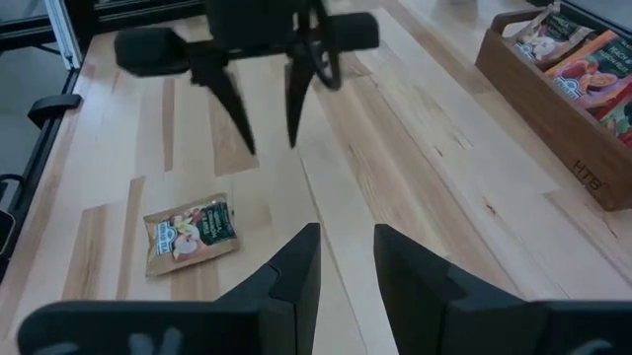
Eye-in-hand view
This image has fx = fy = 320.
Find the distance between the tray at (553, 108) and the camera. [cm] Tell me briefly.
=> The camera is separated from the tray at (553, 108) by 31cm.
Pixel (466, 17) or pixel (185, 188): which one is nearer the camera? Answer in a sentence.
=> Comparing pixel (466, 17) and pixel (185, 188), the smaller distance from the camera belongs to pixel (185, 188).
Depth of pixel (98, 214) from the viewer (cm)? Tell me briefly.
=> The z-distance from the camera to pixel (98, 214) is 31cm.
What's the depth of pixel (468, 69) in this frame (cm)? Answer in a sentence.
=> As far as I can tell, pixel (468, 69) is 42cm from the camera.
what's the real distance the tray at (553, 108) to pixel (468, 69)
[cm] Tell me briefly.
=> distance from the tray at (553, 108) to pixel (468, 69) is roughly 14cm
